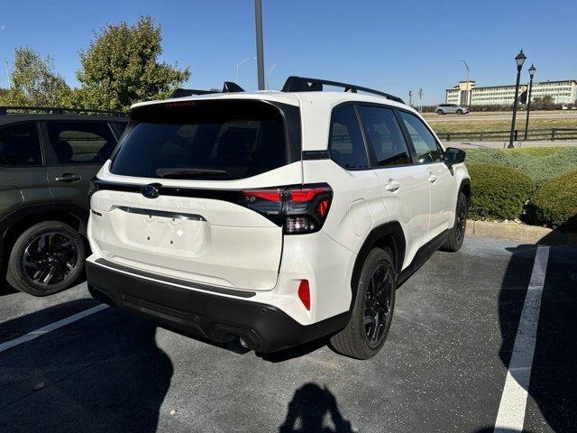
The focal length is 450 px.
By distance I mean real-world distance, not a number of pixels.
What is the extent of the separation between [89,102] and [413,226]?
1976 cm

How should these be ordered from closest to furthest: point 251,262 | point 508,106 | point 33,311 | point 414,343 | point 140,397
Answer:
point 251,262, point 140,397, point 414,343, point 33,311, point 508,106

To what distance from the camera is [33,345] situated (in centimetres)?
353

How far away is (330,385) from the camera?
2918 millimetres

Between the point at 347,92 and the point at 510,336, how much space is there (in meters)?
2.29

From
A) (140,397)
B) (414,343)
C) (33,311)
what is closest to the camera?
(140,397)

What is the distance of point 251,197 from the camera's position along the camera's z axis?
7.61ft

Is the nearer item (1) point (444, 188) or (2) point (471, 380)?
(2) point (471, 380)

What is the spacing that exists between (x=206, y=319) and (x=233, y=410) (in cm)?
63

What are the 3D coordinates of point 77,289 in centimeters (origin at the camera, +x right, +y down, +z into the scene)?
(-218, 75, 470)

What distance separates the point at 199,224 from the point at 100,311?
2.21 metres

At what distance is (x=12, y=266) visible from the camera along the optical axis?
4266 millimetres

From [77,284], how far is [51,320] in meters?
0.89

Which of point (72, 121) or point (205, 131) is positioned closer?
point (205, 131)

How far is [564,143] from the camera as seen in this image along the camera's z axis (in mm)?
23062

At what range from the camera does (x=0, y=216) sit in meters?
4.04

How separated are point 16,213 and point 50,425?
2291 mm

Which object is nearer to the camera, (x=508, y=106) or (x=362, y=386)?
(x=362, y=386)

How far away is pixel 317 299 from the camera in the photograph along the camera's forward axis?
2432 millimetres

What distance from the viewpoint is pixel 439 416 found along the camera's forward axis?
261 centimetres

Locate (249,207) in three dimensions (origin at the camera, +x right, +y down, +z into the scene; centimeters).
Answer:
(-20, -4, 232)

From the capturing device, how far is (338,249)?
2518mm

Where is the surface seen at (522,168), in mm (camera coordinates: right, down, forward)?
(4300, -886, 8328)
